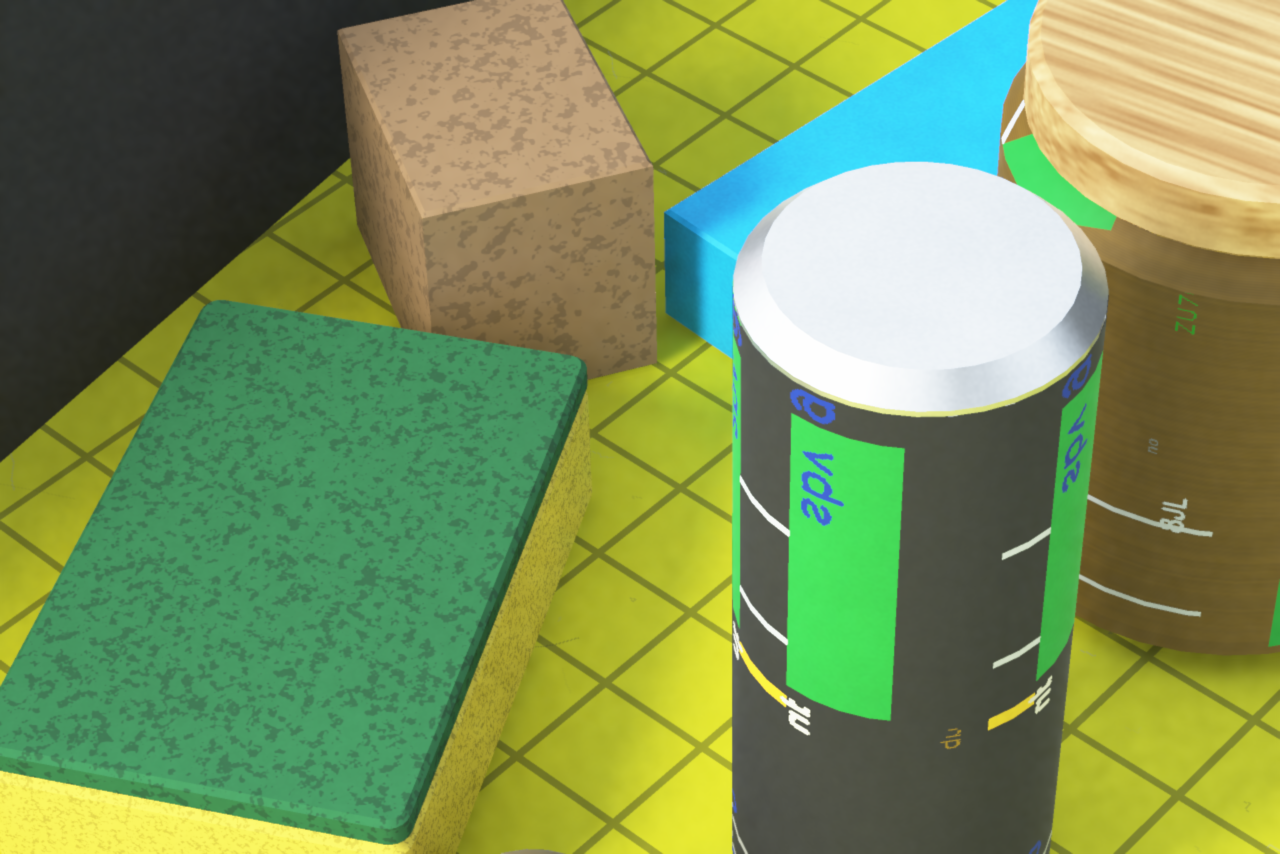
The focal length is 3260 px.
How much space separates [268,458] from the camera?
57.5 cm

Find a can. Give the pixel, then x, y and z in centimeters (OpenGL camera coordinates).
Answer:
[908, 511], at (3.8, -1.2, -45.5)

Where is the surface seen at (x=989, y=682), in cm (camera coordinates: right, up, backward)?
(5.2, -3.8, -48.3)

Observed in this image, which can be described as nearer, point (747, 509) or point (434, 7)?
point (747, 509)

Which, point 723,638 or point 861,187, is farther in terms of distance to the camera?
point 723,638

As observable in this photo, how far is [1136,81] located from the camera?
0.529 metres

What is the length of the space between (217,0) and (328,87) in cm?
5.0

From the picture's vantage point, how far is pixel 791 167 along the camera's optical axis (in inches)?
25.30

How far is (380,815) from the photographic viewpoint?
0.515m

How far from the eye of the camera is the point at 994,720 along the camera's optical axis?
0.490 m

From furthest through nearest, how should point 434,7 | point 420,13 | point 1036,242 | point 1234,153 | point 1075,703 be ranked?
point 434,7 → point 420,13 → point 1075,703 → point 1234,153 → point 1036,242

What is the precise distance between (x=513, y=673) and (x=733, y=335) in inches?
5.01

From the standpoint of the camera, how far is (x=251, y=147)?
658 mm

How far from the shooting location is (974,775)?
0.497m

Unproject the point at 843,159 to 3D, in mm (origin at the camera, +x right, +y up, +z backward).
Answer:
(40, 53, -644)

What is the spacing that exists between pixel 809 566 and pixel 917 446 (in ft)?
0.107

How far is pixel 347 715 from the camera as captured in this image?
1.742 feet

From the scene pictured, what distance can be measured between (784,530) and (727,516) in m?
0.142
